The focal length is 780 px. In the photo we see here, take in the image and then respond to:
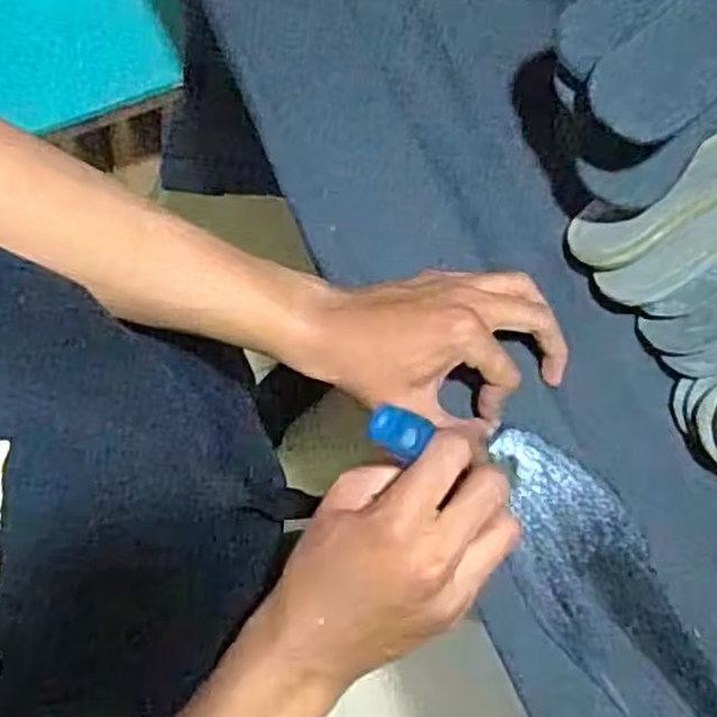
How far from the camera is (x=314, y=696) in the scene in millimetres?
387

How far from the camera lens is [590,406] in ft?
1.621

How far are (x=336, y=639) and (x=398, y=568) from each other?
0.171ft

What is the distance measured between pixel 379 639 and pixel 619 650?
0.174m

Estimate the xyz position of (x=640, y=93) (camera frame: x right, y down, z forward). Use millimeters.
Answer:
(147, -137, 386)

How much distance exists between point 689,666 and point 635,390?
0.159m

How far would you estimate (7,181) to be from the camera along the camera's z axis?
1.226ft

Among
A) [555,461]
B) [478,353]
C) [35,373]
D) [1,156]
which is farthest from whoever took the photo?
[555,461]

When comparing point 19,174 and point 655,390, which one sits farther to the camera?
point 655,390

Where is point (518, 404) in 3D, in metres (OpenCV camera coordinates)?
(0.100, 0.027, 0.487)

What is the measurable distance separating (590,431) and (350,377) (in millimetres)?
160

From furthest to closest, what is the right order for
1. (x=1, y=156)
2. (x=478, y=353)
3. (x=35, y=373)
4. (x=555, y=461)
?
1. (x=555, y=461)
2. (x=478, y=353)
3. (x=1, y=156)
4. (x=35, y=373)

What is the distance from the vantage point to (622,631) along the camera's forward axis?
470 millimetres

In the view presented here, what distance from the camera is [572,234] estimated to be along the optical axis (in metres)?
0.483

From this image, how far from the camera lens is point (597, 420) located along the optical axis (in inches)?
19.33

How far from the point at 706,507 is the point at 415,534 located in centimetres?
20.9

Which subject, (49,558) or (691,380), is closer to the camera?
(49,558)

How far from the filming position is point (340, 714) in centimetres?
140.3

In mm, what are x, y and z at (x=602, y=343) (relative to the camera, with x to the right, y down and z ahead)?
(157, -10, 498)

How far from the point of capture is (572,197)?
49.8 centimetres

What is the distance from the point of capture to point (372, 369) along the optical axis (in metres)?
0.441

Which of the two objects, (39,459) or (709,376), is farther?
(709,376)

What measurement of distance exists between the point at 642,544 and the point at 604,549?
0.022 meters
